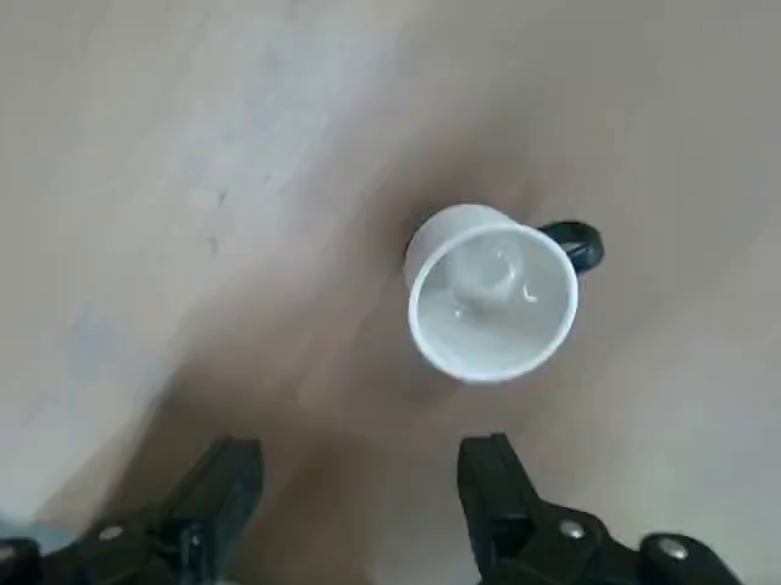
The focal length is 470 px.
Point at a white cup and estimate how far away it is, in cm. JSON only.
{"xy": [492, 279], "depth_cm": 34.8}
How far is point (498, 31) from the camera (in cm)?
29.1
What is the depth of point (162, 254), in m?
0.330
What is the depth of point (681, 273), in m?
0.356
